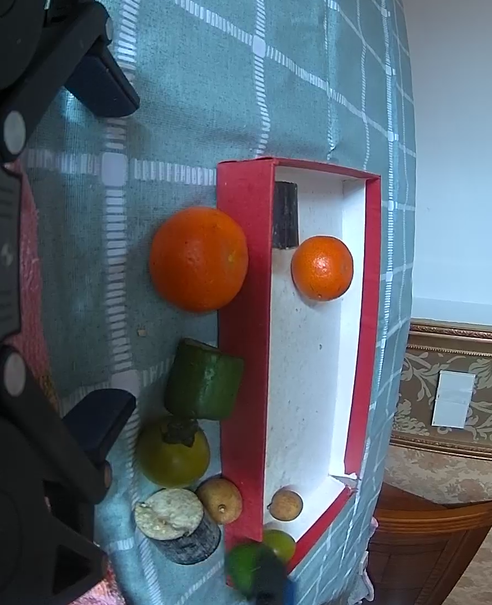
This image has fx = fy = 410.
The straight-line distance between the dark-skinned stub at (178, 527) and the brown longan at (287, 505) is 15 cm.
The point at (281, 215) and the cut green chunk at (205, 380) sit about 8 cm from each other.
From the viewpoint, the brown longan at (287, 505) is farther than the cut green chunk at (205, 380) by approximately 12 cm.
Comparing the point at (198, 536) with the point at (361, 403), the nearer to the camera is the point at (198, 536).
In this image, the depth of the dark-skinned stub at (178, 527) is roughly 17 cm.
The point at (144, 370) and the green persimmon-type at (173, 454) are 4 cm apart.
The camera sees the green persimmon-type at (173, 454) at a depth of 16 cm.
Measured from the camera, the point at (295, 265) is 26 cm away.
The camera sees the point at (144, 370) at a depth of 18 cm.
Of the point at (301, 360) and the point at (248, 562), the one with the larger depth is the point at (301, 360).
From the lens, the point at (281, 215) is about 19 cm away.
